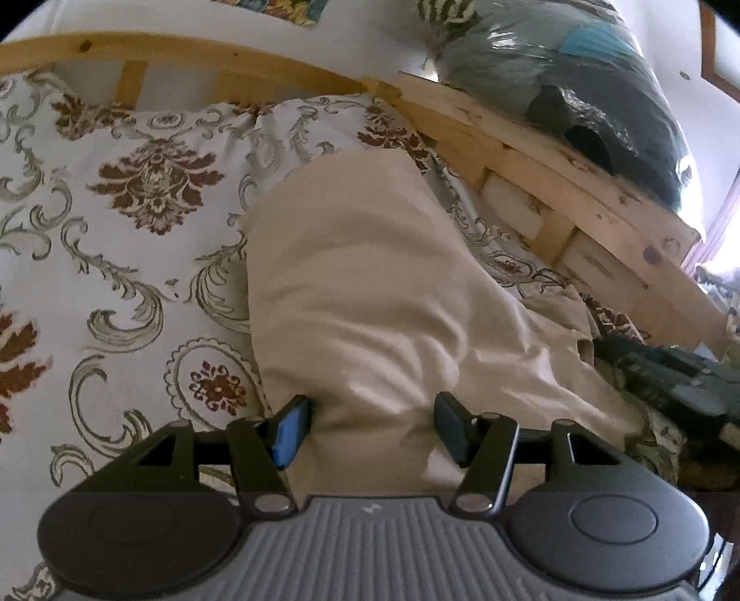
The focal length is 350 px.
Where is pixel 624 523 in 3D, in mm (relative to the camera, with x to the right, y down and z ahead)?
(48, 38, 43)

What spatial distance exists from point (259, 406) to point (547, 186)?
1.686ft

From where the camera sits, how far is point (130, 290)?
208 mm

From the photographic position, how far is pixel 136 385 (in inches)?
6.40

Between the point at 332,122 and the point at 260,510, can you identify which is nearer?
the point at 260,510

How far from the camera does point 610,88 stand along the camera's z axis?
12.70 inches

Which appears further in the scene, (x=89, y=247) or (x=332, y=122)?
(x=332, y=122)

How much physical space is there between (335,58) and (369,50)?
0.094 meters

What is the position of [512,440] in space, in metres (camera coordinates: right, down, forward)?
(0.038, 0.032, 0.083)

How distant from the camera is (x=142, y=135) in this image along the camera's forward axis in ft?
1.120

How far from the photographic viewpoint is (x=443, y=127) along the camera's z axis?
57.8 cm

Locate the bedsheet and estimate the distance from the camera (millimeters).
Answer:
[139,185], 284 millimeters

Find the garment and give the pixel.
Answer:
(370, 278)

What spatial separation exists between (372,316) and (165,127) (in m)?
0.466

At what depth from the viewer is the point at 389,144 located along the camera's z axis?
508mm

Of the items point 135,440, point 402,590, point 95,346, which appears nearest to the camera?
point 402,590

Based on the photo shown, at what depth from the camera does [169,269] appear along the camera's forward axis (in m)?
0.239

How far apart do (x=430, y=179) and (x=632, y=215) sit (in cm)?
33.8

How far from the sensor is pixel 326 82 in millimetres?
570
